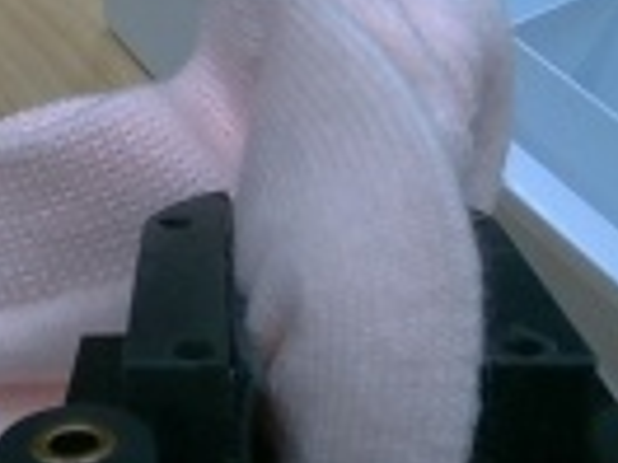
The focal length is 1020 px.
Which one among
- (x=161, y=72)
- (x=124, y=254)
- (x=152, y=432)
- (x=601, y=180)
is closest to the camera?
(x=152, y=432)

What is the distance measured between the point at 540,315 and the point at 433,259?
0.01 m

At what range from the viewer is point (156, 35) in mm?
297

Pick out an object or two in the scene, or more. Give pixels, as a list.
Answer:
- pink cloth [367, 184]

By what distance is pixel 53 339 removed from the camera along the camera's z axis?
0.391 ft

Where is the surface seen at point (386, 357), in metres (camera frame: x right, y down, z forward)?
(0.005, 0.009, 0.075)

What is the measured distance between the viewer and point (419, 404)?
0.243 feet

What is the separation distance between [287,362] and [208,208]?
26mm

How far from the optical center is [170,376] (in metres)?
0.07

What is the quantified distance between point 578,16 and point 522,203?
120 millimetres

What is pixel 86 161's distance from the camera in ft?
0.36

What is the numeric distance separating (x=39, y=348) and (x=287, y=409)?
5.0cm

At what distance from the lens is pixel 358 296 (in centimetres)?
7.6

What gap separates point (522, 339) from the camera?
0.253ft

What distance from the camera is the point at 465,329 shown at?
2.92 inches

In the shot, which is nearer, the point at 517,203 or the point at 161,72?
the point at 517,203

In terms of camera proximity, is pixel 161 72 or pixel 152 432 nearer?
pixel 152 432

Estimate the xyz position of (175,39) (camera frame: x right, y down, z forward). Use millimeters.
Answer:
(-38, -55, 287)
